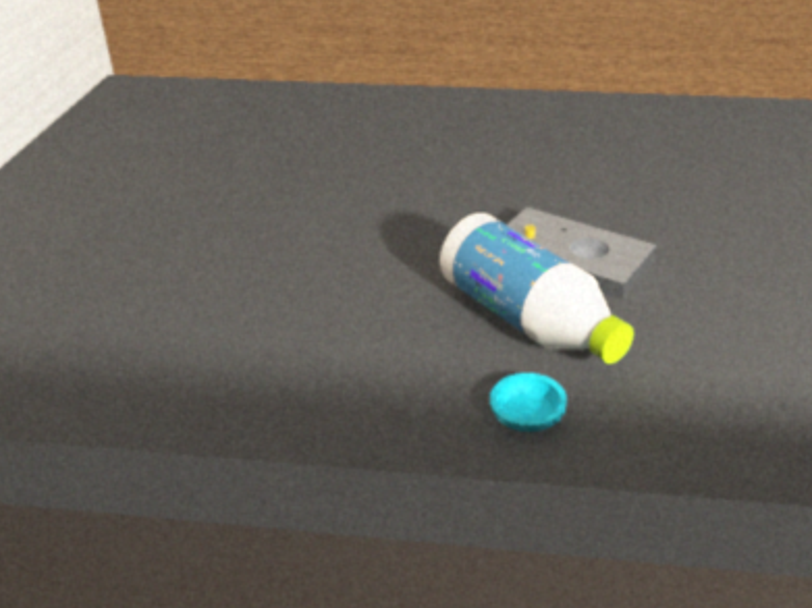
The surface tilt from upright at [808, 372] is 90 deg.
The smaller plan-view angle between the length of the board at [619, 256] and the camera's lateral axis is 35 deg.
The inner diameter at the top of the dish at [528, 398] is 4 cm.
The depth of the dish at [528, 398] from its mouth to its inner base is 1 cm.
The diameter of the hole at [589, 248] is 3 cm.
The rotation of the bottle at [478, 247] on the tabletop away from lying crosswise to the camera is 54 deg.
